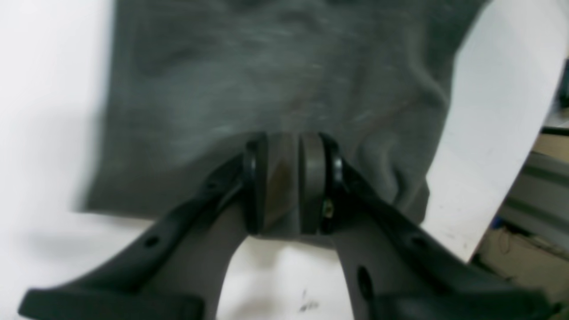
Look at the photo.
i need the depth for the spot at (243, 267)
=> Estimated at 0.155 m.
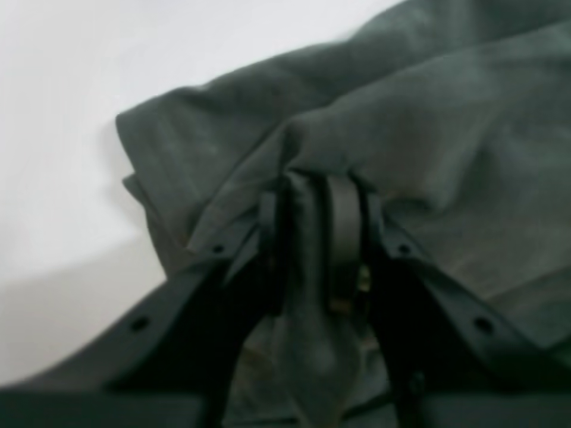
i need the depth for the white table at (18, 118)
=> Estimated at 0.132 m.
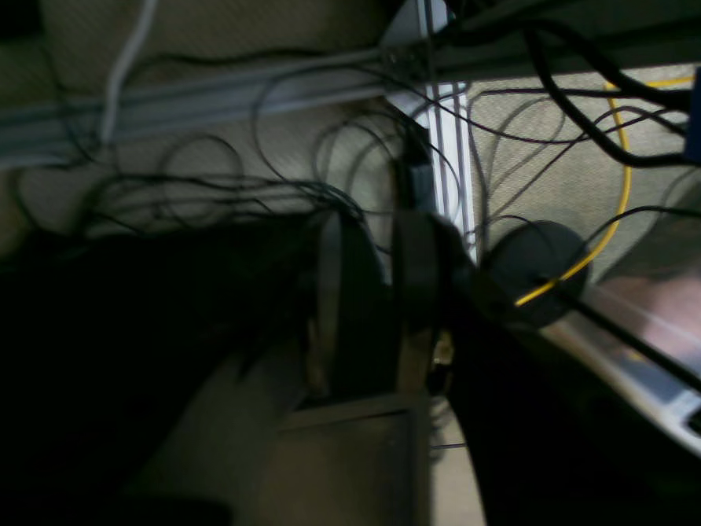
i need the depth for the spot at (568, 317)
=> Estimated at 0.790 m.
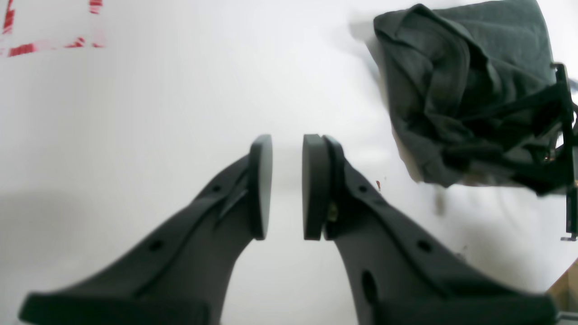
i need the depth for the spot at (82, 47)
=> Estimated at 0.206 m.
